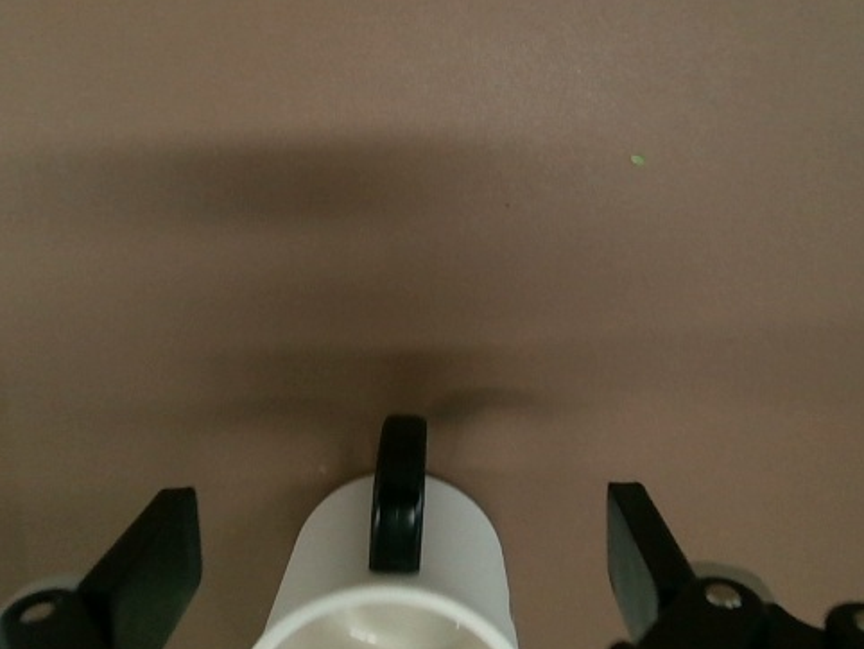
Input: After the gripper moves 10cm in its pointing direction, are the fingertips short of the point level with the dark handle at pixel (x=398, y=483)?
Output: No
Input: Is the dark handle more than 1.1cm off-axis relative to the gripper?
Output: Yes
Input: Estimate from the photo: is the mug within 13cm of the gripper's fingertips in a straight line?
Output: Yes
